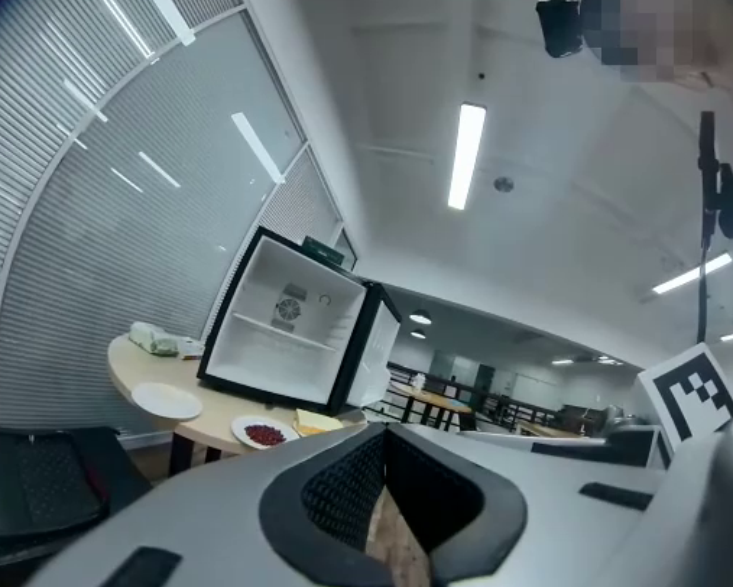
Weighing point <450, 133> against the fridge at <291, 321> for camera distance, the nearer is the fridge at <291, 321>.
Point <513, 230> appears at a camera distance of 286 cm.
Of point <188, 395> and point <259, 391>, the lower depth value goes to point <188, 395>.
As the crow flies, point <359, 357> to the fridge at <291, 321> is 32 cm.
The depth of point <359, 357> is 70 cm.
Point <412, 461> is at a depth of 8 cm.
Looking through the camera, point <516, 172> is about 228 cm away.
